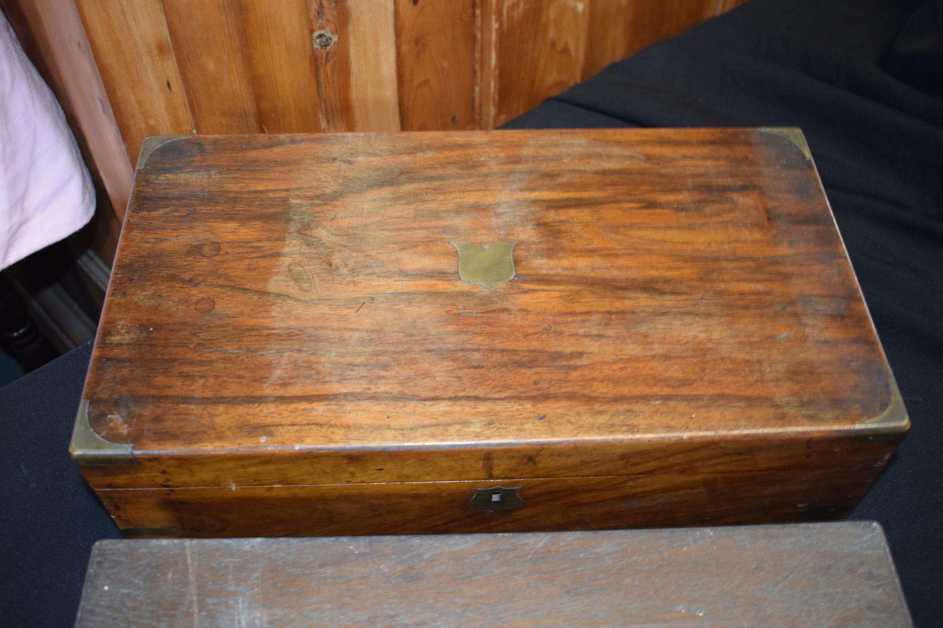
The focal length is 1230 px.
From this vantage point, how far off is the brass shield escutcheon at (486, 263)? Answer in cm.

74.4 cm

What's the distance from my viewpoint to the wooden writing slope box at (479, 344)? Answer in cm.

70.5 cm

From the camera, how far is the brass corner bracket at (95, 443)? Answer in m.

0.656 m

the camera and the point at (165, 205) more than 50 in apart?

no

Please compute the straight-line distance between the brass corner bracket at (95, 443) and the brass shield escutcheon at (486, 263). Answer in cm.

24.8 cm

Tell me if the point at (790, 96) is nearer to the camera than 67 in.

yes

